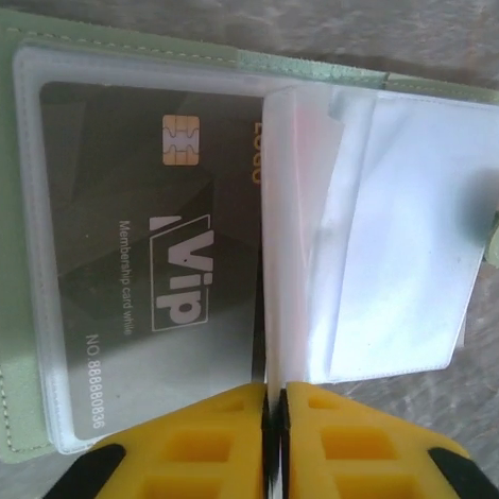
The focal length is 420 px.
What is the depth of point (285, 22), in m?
0.105
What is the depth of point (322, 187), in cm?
11.2
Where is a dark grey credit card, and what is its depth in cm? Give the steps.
Pixel: (153, 167)
Opposite edges: (56, 260), (258, 260)
Size in the image = 258 − 56 = 202 px
Actual size ≈ 4.6 cm
Distance from the camera = focal length × actual size ÷ size in the image = 420 × 4.6 ÷ 202 = 9.6 cm
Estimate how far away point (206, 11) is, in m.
0.096
